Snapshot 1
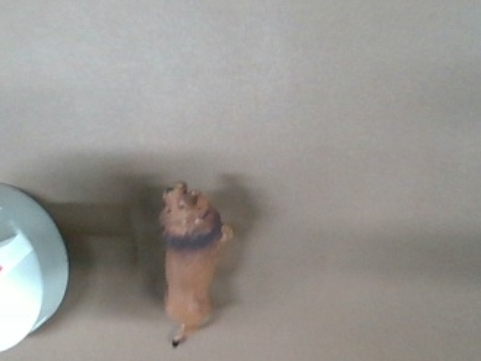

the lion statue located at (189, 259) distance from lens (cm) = 31.0
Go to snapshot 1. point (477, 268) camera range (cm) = 34.8
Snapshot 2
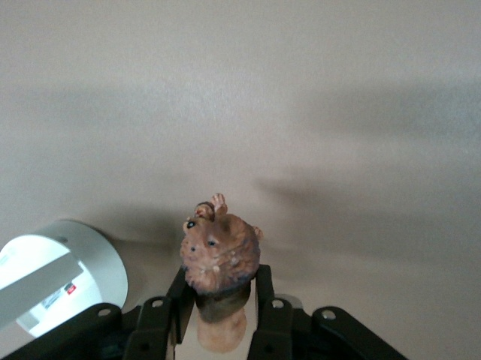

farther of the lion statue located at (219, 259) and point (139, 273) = point (139, 273)
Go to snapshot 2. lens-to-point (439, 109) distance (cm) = 19.2
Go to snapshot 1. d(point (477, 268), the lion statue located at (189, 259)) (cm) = 17.7
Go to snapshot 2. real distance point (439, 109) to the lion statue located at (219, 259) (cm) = 17.8
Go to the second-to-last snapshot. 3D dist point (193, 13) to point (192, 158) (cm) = 8.8
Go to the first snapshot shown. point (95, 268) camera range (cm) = 39.4
